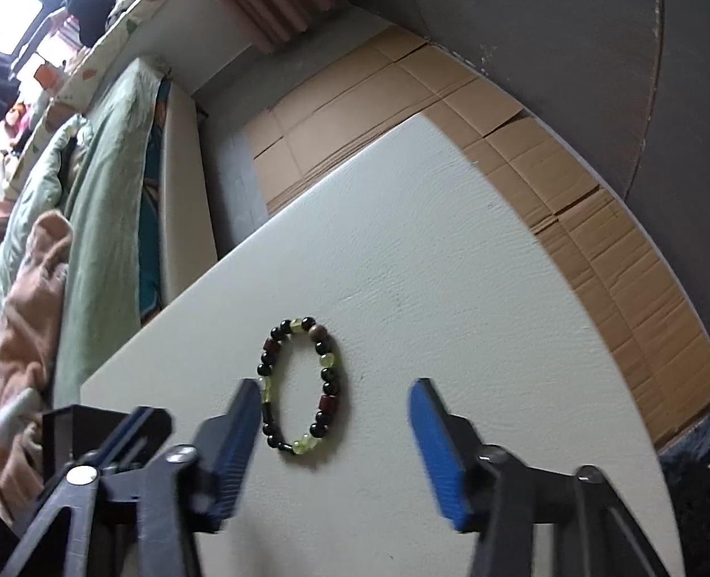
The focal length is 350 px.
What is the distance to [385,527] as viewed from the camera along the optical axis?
133 mm

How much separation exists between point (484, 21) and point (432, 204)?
67.5cm

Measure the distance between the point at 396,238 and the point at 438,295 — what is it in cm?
3.9

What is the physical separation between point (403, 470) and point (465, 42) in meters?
0.920

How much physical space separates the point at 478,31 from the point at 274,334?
31.19 inches

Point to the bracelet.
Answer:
(304, 385)

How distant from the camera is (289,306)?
0.651 feet

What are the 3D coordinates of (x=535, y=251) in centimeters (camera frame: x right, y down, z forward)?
(8.1, -1.7, 14.2)

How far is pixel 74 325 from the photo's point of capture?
37.1 centimetres

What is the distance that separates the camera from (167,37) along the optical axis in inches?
40.82

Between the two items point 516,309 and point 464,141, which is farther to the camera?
point 464,141

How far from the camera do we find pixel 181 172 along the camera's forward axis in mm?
835

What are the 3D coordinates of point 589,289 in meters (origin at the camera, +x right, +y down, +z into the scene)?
(0.400, -0.002, 0.499)

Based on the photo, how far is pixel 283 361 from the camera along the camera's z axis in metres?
0.188

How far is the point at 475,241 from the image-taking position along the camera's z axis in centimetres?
15.8

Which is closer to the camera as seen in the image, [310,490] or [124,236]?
[310,490]

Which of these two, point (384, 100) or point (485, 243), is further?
point (384, 100)

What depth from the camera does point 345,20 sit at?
113.8 centimetres
